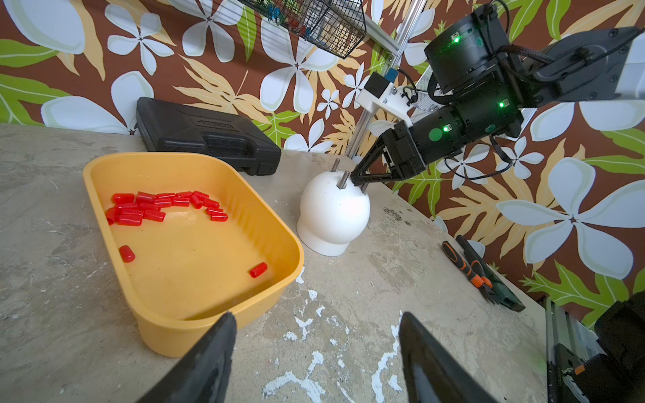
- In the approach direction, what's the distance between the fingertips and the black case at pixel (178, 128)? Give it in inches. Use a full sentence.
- Along the tool axis, the black case at pixel (178, 128) sits beyond the tool tip by 13.1in.
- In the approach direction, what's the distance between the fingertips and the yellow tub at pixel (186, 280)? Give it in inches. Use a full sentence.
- Along the tool axis, the yellow tub at pixel (186, 280) sits beyond the tool tip by 4.7in.
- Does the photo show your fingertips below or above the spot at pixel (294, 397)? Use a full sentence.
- In the photo, the fingertips are above the spot at pixel (294, 397).
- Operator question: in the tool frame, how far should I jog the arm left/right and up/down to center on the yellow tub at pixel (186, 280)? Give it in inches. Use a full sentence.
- The alignment correction needed for the yellow tub at pixel (186, 280) in the end effector's frame is 5.7in left and 3.9in down.
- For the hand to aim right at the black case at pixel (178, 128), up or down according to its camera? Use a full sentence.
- For pointing at the black case at pixel (178, 128), the required shift in the wrist image is up.
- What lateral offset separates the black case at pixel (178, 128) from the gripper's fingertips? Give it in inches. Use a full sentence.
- Measured sideways from the fingers, the position of the black case at pixel (178, 128) is 9.5in left.
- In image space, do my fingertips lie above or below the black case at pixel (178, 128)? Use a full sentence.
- In the image, the fingertips are below the black case at pixel (178, 128).
